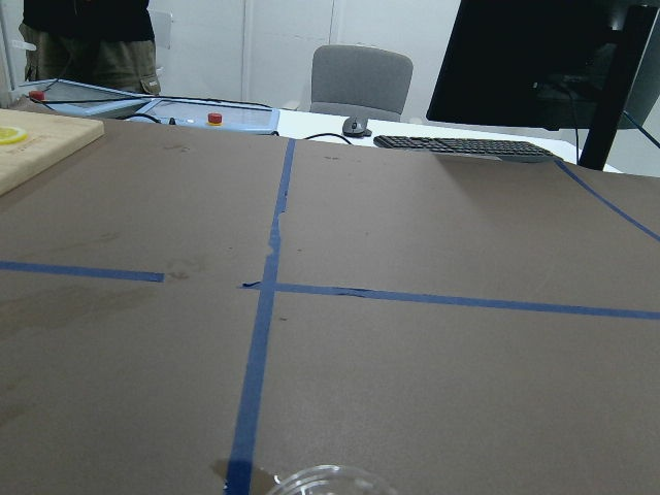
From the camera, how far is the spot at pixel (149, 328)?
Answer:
Maybe 27.9 cm.
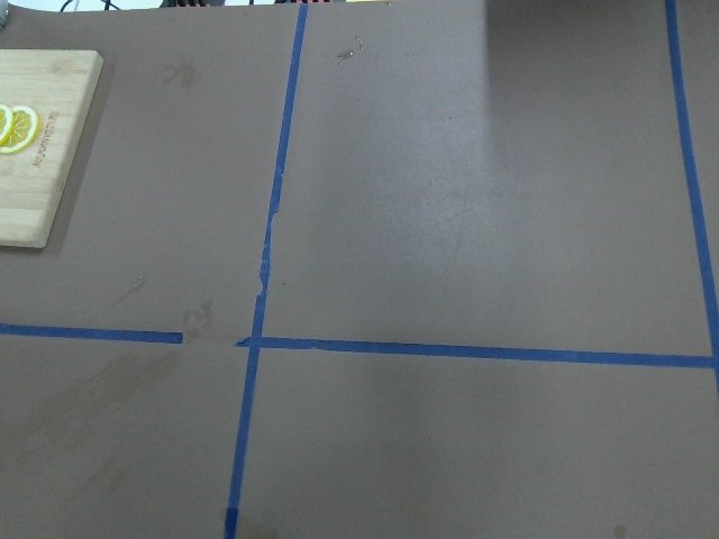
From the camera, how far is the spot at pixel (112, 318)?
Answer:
Maybe 50.3 cm.
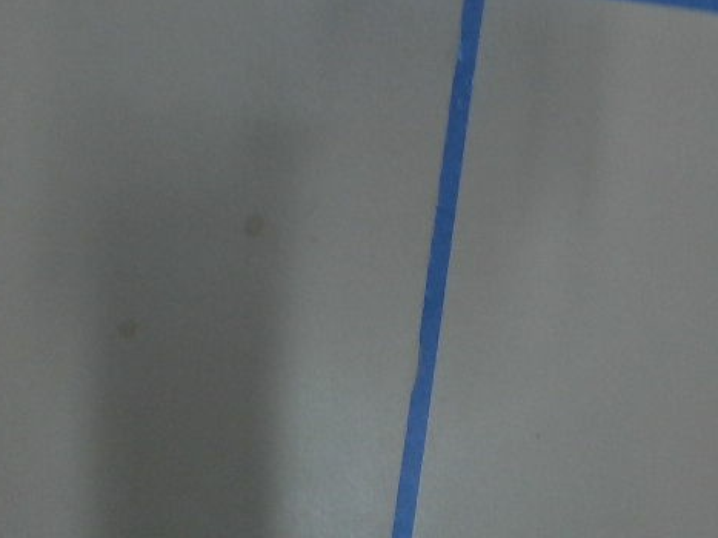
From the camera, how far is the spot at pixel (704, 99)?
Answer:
Maybe 34.1 cm.
